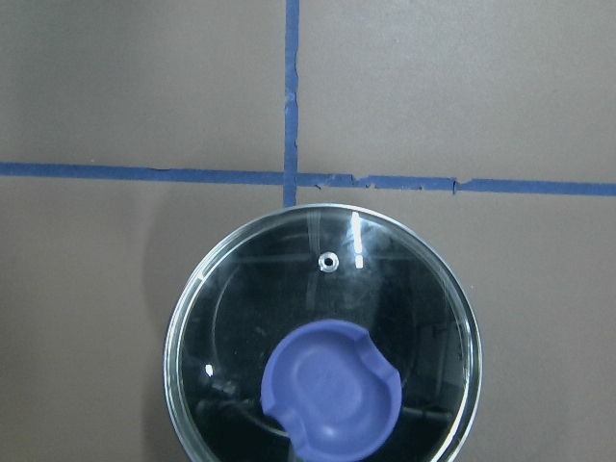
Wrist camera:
pixel <324, 443> range from camera (cm):
20.0
estimated depth of pixel <347, 353> (cm):
20.5
pixel <224, 245> distance from viewpoint (cm):
26.1
estimated 3D distance, pixel <324, 443> to pixel <550, 101> (cm):
30.6
pixel <136, 256> depth (cm):
33.1
shallower of pixel <174, 316> and pixel <30, 82>:
pixel <174, 316>
pixel <550, 101> camera distance (cm):
34.9
